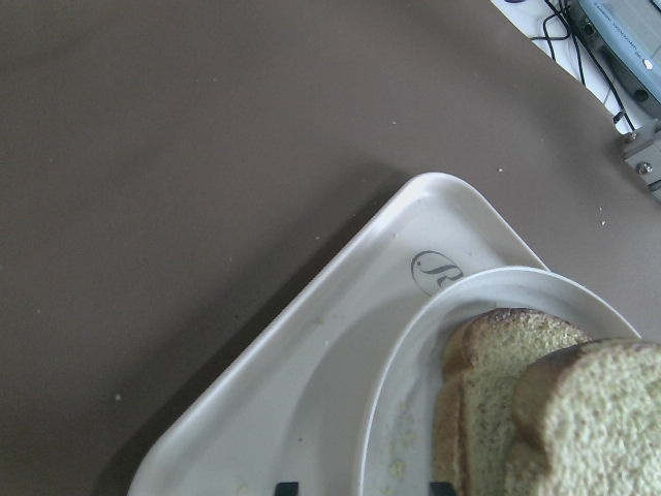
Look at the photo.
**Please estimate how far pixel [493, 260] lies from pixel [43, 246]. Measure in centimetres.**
22.6 centimetres.

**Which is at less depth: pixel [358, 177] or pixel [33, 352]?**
Pixel [33, 352].

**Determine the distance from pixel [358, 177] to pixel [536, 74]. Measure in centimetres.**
20.8 centimetres.

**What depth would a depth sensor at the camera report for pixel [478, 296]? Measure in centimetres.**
23.0 centimetres.

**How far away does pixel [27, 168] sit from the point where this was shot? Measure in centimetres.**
19.2 centimetres.

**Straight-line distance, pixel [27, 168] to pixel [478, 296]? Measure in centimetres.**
20.4 centimetres.

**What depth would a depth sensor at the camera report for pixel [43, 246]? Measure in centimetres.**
18.6 centimetres.

